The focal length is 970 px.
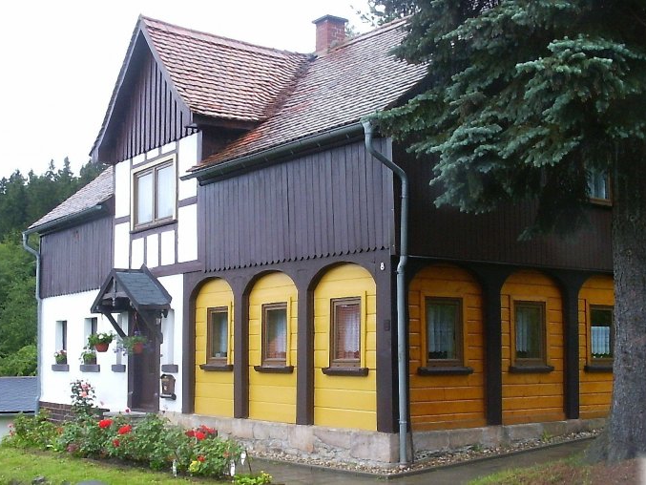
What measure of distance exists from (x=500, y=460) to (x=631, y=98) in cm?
587

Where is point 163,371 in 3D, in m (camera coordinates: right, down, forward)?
(-3.13, 2.54, 18.99)

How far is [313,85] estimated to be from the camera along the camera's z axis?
19.2 metres

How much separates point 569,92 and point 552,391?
781 centimetres

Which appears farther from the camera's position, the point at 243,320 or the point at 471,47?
the point at 243,320

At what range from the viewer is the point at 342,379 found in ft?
47.6

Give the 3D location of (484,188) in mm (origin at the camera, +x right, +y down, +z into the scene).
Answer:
(1858, -621, 11104)

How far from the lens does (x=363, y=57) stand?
18604 millimetres

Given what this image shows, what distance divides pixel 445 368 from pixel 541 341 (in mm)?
2668

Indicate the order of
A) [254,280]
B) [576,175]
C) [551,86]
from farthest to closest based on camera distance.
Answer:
[254,280]
[576,175]
[551,86]

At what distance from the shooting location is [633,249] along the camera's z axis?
1115cm

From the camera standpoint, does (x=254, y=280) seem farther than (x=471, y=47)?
Yes

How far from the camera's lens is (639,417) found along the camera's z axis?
35.6 feet

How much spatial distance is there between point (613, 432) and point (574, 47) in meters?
4.42

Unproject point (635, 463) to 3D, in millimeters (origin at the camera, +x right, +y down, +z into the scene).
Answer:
(3377, 2391, 10421)

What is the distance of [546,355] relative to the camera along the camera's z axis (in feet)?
53.2

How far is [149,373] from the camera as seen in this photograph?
65.9ft

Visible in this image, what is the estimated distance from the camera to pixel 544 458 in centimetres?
1356

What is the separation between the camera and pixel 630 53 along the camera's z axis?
31.9ft

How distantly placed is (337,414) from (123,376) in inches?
296

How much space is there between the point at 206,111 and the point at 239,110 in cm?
86

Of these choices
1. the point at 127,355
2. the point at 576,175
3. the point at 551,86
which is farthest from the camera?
the point at 127,355

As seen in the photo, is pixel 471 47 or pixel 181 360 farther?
pixel 181 360
